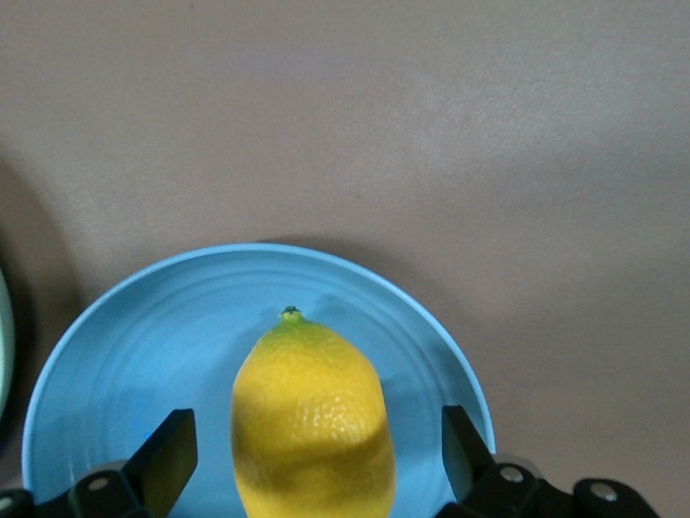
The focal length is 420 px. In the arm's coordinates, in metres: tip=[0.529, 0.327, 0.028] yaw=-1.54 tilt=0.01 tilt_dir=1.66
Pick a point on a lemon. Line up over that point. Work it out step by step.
Lemon: at (309, 432)
Going straight down, the gripper lands at: (320, 412)
Error right in the image ≈ -0.001 m
Error up in the image ≈ 0.012 m (measured in the arm's xy plane; from this camera angle, the point appears below the landing spot)
Image right, in the arm's axes = (cos(yaw), sin(yaw)) = (cos(-1.54), sin(-1.54)) = (0.031, -1.000)
Image up, in the arm's axes = (-sin(yaw), cos(yaw)) = (1.000, 0.031)
Move = error right × image right + error up × image up = -0.001 × (0.031, -1.000) + 0.012 × (1.000, 0.031) = (0.012, 0.001) m
Target = tip + move = (0.529, 0.327) + (0.012, 0.001) = (0.541, 0.328) m
Distance to move = √(0.012² + 0.001²) = 0.012 m
Lined up before moving (within 0.02 m)? 0.012 < 0.02, so yes
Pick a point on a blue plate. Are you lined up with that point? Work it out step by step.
Blue plate: at (164, 342)
Going straight down, the gripper lands at: (320, 412)
Error right in the image ≈ -0.066 m
Error up in the image ≈ 0.024 m
Image right, in the arm's axes = (cos(yaw), sin(yaw)) = (cos(-1.54), sin(-1.54)) = (0.031, -1.000)
Image up, in the arm's axes = (-sin(yaw), cos(yaw)) = (1.000, 0.031)
Move = error right × image right + error up × image up = -0.066 × (0.031, -1.000) + 0.024 × (1.000, 0.031) = (0.022, 0.067) m
Target = tip + move = (0.529, 0.327) + (0.022, 0.067) = (0.551, 0.394) m
Distance to move = √(0.022² + 0.067²) = 0.071 m
Lined up (within 0.02 m)? 0.071 ≥ 0.02, so no
